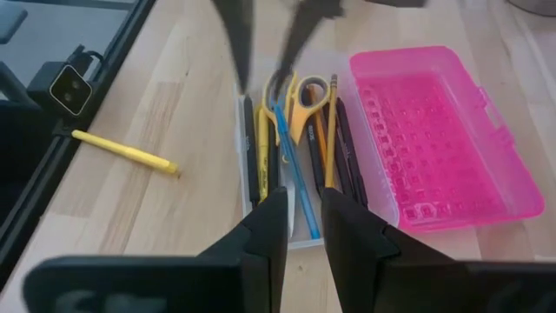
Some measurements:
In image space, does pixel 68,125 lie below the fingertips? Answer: No.
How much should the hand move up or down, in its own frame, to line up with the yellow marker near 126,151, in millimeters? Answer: The gripper should go 44 millimeters down.
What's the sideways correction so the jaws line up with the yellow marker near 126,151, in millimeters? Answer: About 170 millimeters to the left.
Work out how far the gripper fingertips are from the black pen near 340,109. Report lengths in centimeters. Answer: Roughly 23.1 centimeters.
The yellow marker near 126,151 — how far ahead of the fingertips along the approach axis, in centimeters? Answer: 18.2 centimeters along the approach axis.
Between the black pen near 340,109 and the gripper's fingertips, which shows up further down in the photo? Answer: The gripper's fingertips are further down in the photo.
